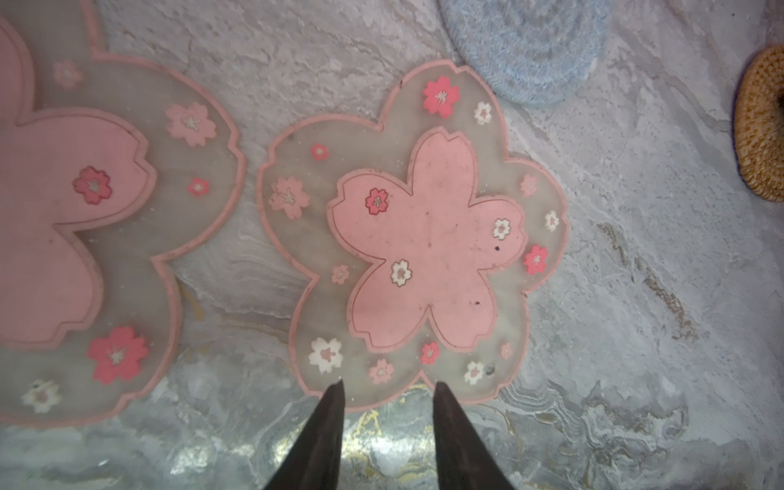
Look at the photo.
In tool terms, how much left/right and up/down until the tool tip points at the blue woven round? Right by 72 millimeters, then up by 108 millimeters
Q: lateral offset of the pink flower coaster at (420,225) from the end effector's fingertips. Right by 16 millimeters
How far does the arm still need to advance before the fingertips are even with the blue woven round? 98 millimeters
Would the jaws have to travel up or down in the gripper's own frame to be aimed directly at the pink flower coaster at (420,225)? Up
